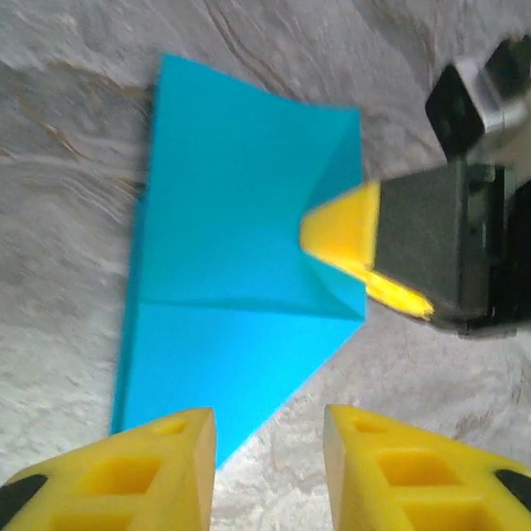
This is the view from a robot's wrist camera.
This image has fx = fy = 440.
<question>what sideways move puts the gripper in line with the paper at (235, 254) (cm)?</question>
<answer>1.3 left</answer>
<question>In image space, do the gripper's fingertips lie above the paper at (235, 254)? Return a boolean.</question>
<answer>False</answer>
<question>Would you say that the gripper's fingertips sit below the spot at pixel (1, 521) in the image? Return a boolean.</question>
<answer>False</answer>
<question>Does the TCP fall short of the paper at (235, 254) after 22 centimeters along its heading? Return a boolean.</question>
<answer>False</answer>
